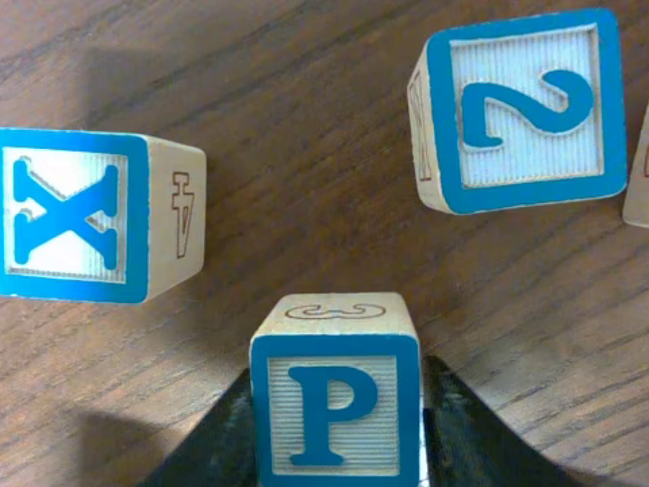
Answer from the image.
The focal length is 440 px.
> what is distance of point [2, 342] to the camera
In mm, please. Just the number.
116
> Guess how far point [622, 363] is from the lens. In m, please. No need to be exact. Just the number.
0.10
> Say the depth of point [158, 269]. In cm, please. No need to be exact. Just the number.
8
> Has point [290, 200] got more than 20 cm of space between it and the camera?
No.
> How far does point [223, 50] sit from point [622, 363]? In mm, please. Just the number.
120
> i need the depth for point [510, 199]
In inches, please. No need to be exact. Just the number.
3
